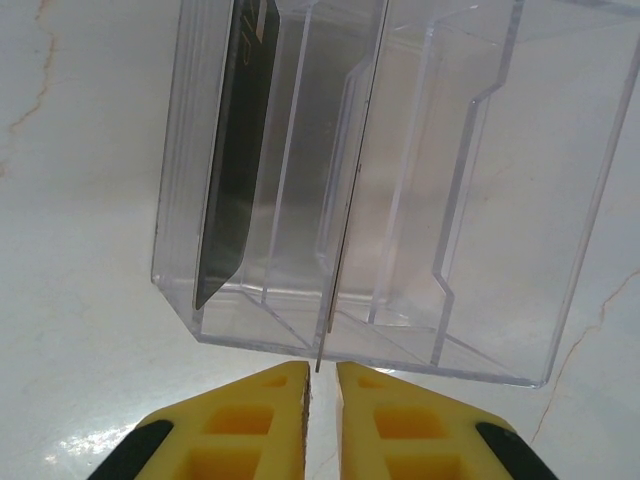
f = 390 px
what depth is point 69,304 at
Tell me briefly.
Close to 0.139m.
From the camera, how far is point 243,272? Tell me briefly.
Roughly 0.150m.
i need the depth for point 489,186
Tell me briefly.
Looks like 0.167m.
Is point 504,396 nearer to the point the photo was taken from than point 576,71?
Nope.
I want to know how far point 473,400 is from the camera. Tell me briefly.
0.188m, roughly.
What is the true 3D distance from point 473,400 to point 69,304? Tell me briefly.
Straight line: 0.179m.
